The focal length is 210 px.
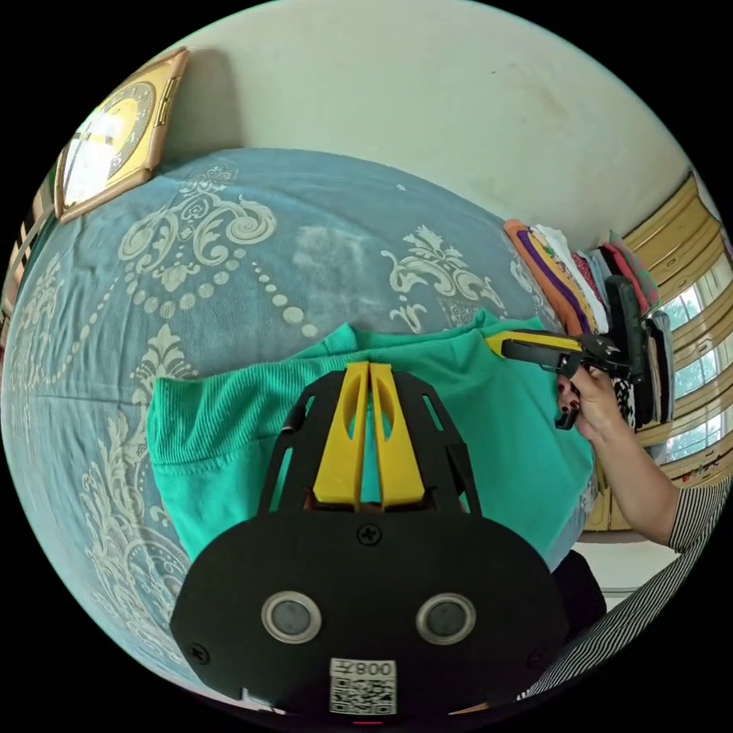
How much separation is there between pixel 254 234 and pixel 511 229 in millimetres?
875

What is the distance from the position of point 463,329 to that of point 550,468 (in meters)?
0.335

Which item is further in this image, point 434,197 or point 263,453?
point 434,197

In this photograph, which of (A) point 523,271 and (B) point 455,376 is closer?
(B) point 455,376

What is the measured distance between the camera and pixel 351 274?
290 millimetres

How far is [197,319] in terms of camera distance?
19.7cm

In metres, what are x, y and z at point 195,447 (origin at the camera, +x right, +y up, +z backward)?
(-0.146, -0.064, -0.137)

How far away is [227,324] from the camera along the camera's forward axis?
0.687 feet

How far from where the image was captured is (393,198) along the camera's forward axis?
404 millimetres

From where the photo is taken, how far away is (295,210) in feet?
0.965

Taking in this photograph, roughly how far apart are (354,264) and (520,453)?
0.392 metres

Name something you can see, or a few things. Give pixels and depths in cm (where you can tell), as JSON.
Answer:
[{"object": "green long sleeve", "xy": [229, 443], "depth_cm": 15.3}, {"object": "framed clock", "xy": [114, 130]}, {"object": "blue patterned bedspread", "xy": [305, 252], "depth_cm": 27.5}]

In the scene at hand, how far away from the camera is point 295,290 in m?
0.251

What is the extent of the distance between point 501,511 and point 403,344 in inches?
11.02

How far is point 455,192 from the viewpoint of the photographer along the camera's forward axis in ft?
1.978

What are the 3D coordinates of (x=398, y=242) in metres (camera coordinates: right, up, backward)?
(0.054, 0.238, -0.352)

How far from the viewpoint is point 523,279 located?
533 mm

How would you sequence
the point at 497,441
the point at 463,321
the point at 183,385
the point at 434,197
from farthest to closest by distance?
the point at 434,197 → the point at 463,321 → the point at 497,441 → the point at 183,385
